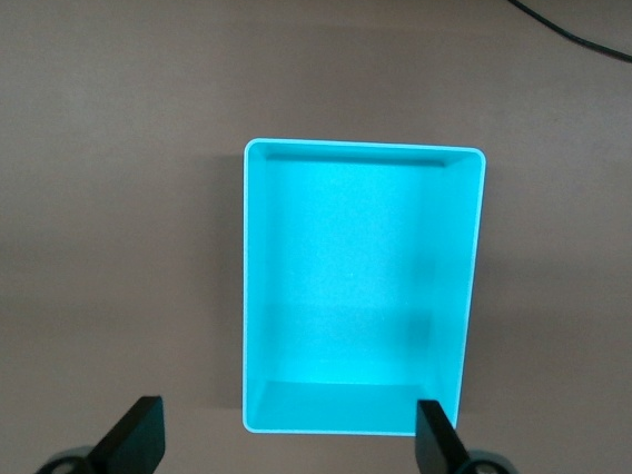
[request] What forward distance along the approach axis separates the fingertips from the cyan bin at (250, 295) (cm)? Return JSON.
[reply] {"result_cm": 26.0}
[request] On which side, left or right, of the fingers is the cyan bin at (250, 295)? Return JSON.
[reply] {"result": "left"}
